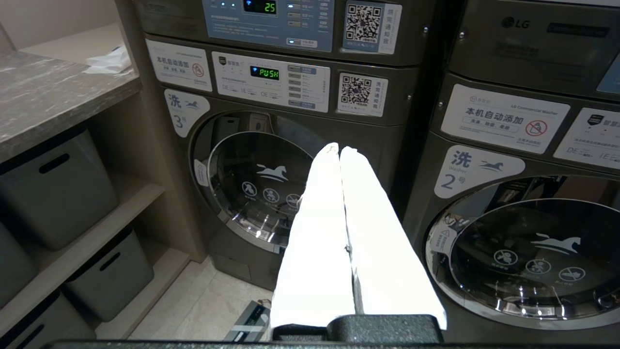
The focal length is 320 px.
The spot at pixel (134, 316) is at a depth of 118 cm.
The spot at pixel (148, 41) is at a depth of 77 cm.
The spot at pixel (234, 129) is at a depth of 85 cm.
The spot at pixel (371, 151) is at a depth of 75 cm.
The spot at pixel (598, 156) is at a depth of 57 cm.
